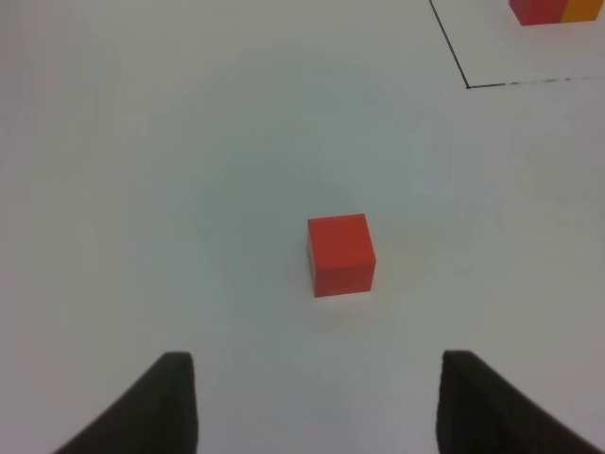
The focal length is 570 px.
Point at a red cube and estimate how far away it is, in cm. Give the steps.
Pixel: (340, 253)
Edges: (338, 215), (346, 294)
Span in pixels = √((346 − 338)² + (294 − 215)²) = 79 px
Actual span ≈ 5.2 cm
Depth = focal length × actual span / span in pixels = 570 × 5.2 / 79 = 37.5 cm
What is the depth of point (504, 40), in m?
0.572
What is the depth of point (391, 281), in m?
0.388
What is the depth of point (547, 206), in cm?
43.3
